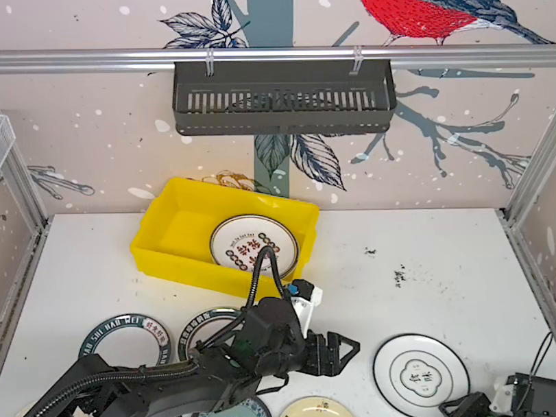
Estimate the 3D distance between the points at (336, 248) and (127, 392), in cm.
76.6
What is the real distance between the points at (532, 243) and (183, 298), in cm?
87.1
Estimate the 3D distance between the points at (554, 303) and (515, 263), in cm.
11.9
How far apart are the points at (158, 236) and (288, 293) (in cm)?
50.2
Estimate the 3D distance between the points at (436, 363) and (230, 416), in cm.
41.2
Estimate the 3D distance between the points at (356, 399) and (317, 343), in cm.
23.7
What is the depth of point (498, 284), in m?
1.11
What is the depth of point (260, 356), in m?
0.69
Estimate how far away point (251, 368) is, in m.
0.70
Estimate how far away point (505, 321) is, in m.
1.05
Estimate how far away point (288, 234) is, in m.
1.16
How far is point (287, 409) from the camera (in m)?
0.90
